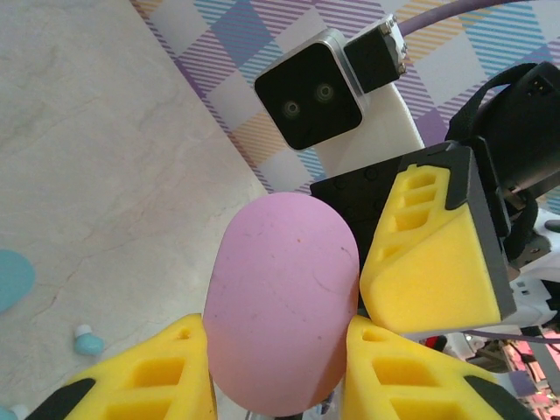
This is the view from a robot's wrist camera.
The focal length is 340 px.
- Okay, how far behind the spot at (x=458, y=255) does the spot at (x=24, y=164) sit (inches)?
- The spot at (x=24, y=164) is 8.7 inches farther back.
- I'm trying to figure out how much farther back the spot at (x=85, y=234) is than the spot at (x=300, y=374). Any idea (inches)?
- Roughly 9.5 inches farther from the camera.
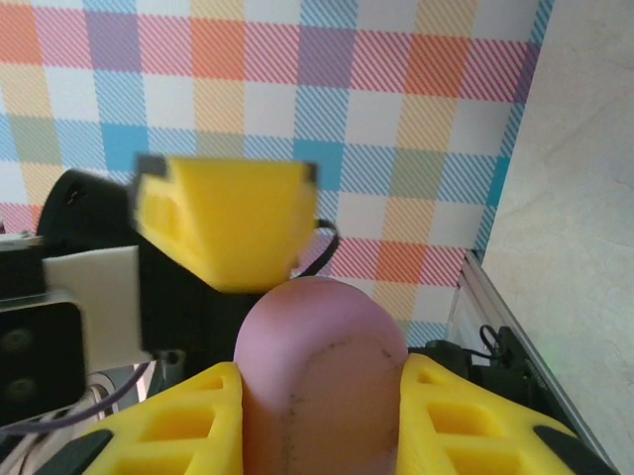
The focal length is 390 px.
- Okay, how far behind the spot at (x=84, y=336) does the spot at (x=598, y=410) sit (inches)?
- The spot at (x=598, y=410) is 8.2 inches farther back.
- I'm trying to figure out how much farther back the spot at (x=539, y=376) is than the spot at (x=442, y=377). Any idea (inches)?
- Roughly 13.9 inches farther from the camera.
